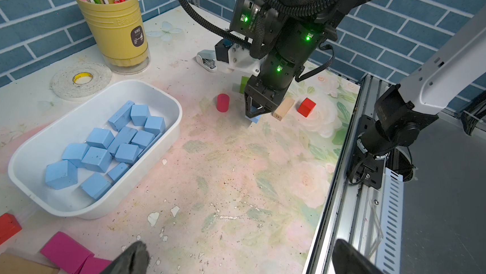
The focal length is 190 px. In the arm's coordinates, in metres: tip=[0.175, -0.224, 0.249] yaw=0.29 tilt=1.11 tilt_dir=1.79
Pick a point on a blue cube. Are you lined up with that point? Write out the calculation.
Blue cube: at (61, 171)
Spot straight below the gripper: (216, 271)
Offset right in the image ≈ -0.256 m
Offset up in the image ≈ 0.121 m
Image right, in the arm's axes = (cos(yaw), sin(yaw)) = (cos(0.29), sin(0.29)) = (0.958, 0.286)
Image up, in the arm's axes = (-sin(yaw), cos(yaw)) = (-0.286, 0.958)
Move = offset right × image right + offset up × image up = -0.256 × (0.958, 0.286) + 0.121 × (-0.286, 0.958) = (-0.280, 0.043) m
Goal = tip + move = (0.175, -0.224) + (-0.280, 0.043) = (-0.105, -0.181) m
Length of the move = √((-0.280)² + 0.043²) = 0.283 m
Lined up (within 0.02 m)? 0.283 ≥ 0.02, so no
